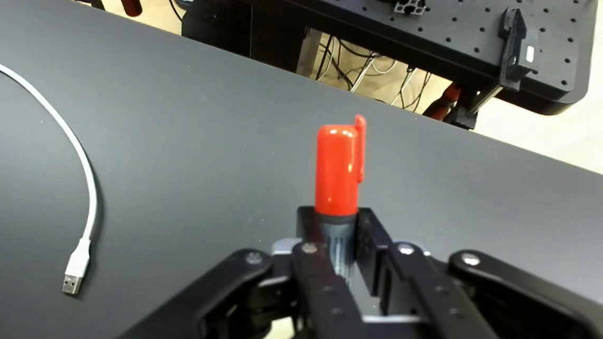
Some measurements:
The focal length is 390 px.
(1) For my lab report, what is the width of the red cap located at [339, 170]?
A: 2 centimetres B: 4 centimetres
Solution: A
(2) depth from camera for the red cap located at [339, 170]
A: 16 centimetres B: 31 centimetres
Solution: A
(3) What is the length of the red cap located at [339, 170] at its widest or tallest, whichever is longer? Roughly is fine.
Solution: 4 centimetres
